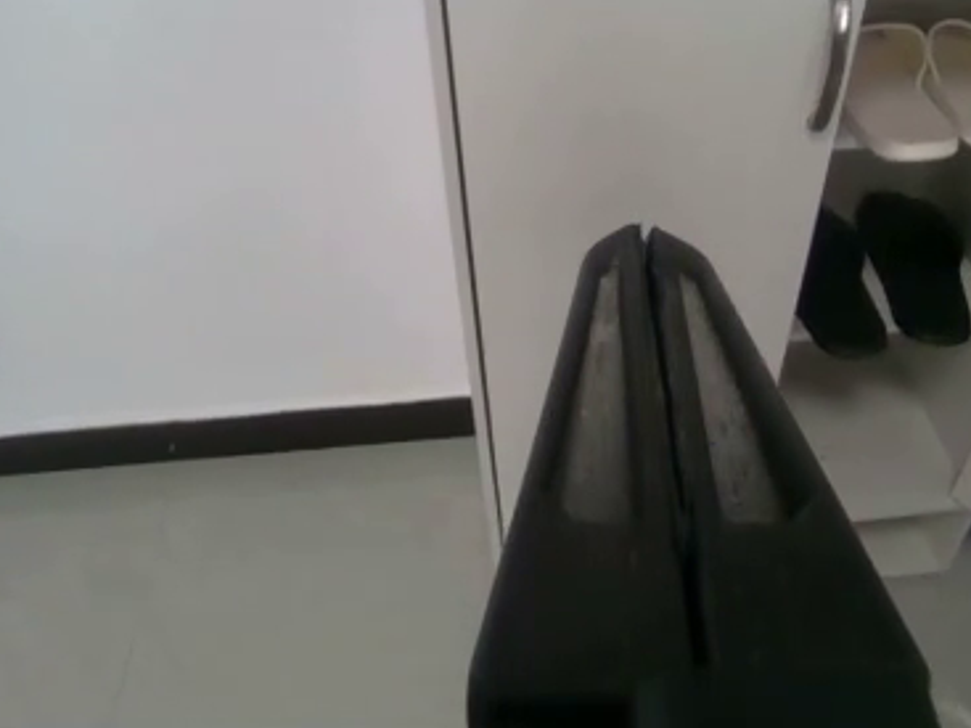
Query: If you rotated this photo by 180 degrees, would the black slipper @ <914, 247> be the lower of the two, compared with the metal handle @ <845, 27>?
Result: no
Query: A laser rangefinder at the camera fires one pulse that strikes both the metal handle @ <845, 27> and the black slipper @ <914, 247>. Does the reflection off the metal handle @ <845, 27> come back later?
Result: no
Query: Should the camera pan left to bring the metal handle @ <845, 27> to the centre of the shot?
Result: no
